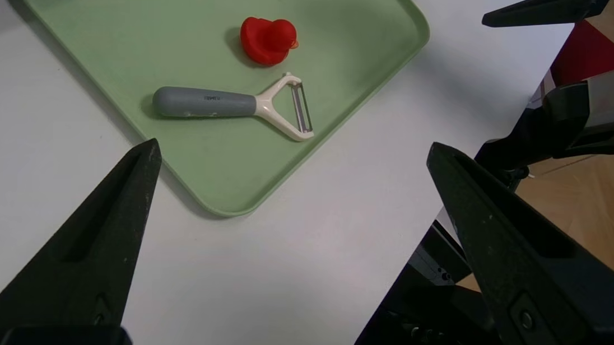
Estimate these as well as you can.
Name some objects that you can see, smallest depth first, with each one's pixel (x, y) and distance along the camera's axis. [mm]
gray vegetable peeler: [170, 101]; 276 mm
red rubber duck: [267, 42]; 327 mm

